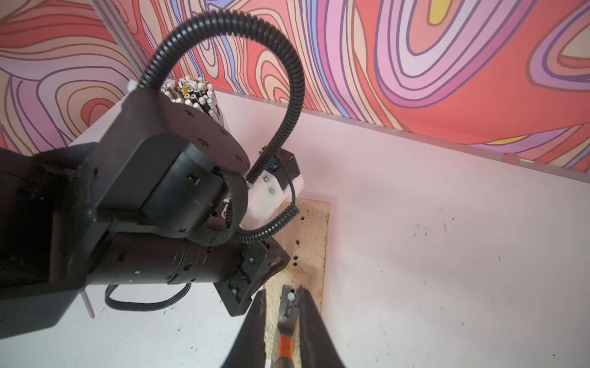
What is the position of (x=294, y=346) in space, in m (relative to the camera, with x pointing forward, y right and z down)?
(0.067, 0.003, 0.050)

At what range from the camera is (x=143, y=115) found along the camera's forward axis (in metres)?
0.099

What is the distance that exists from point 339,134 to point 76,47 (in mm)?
672

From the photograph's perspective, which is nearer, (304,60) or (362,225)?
(362,225)

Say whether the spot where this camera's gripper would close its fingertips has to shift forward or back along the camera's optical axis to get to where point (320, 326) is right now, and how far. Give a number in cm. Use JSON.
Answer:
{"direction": "back", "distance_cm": 2.9}

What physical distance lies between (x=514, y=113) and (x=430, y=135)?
0.122 meters

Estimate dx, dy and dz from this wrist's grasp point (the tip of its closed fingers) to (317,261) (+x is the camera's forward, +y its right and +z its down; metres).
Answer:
(0.193, 0.045, 0.051)

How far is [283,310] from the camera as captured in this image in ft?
0.264

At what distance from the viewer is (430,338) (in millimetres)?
266

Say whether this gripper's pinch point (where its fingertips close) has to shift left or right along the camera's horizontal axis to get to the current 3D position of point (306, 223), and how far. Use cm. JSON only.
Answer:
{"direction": "right", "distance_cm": 3.3}

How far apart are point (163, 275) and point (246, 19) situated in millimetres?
167

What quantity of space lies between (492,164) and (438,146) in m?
0.090

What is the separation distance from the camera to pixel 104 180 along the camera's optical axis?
102 mm

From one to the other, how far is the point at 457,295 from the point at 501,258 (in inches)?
3.65

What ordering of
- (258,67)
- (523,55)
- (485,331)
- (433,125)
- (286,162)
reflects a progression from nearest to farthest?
(286,162) < (485,331) < (523,55) < (433,125) < (258,67)

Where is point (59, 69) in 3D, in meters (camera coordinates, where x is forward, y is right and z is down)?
(0.492, -0.539, -0.256)

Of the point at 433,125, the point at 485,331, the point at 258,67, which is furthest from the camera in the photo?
the point at 258,67

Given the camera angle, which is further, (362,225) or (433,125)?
(433,125)

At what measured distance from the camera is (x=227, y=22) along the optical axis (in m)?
0.100

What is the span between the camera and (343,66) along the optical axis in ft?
1.385

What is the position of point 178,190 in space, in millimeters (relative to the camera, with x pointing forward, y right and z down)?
(115, -59, 3)

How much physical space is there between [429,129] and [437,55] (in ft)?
0.468

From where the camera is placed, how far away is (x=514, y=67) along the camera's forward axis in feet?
1.028

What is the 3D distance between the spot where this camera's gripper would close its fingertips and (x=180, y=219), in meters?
0.078

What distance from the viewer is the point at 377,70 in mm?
400

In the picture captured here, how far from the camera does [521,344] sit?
0.255 meters

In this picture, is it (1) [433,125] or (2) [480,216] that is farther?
(1) [433,125]
